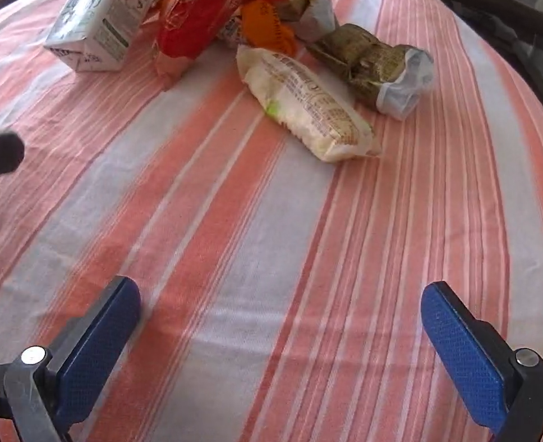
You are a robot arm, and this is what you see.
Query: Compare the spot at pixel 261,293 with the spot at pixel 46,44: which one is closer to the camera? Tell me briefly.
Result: The nearer one is the spot at pixel 261,293.
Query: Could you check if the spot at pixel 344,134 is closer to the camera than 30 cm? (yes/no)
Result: Yes
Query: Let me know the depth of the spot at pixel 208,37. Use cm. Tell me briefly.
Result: It's roughly 18.3 cm from the lens.
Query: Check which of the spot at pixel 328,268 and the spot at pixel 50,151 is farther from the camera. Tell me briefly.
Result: The farther one is the spot at pixel 50,151.
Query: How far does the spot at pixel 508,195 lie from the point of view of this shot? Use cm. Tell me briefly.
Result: Its depth is about 14.4 cm.
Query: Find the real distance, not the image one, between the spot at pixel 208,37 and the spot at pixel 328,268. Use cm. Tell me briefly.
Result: I'd say 15.0 cm.
